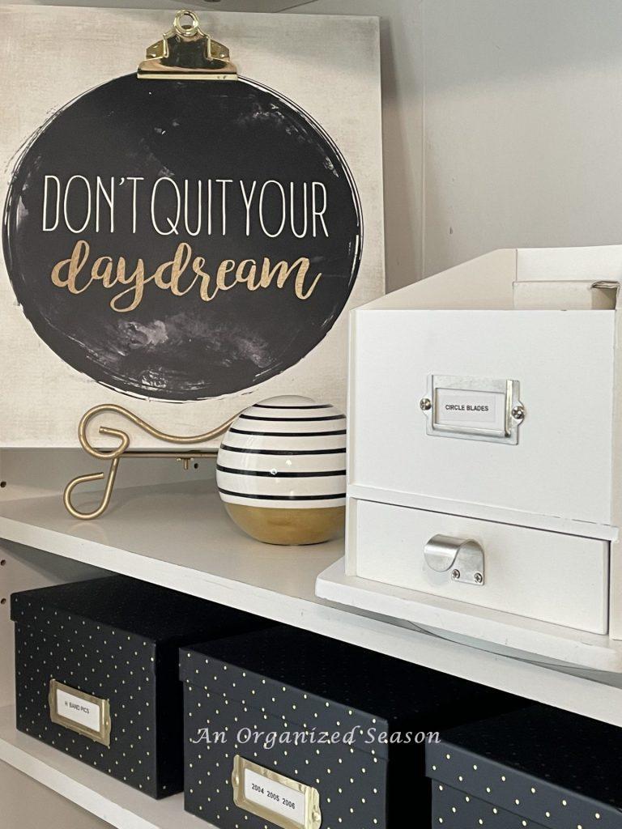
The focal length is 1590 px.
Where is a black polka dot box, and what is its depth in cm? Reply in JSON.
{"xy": [110, 673], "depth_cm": 125.1}
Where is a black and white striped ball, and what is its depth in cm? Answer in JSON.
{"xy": [284, 470], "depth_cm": 116.8}
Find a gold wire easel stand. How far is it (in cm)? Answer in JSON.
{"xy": [129, 452], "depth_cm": 128.0}
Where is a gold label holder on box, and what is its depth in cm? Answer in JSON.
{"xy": [78, 726], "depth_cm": 128.2}
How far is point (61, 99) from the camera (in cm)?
128.7
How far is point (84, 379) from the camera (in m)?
1.277
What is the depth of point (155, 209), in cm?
129.2
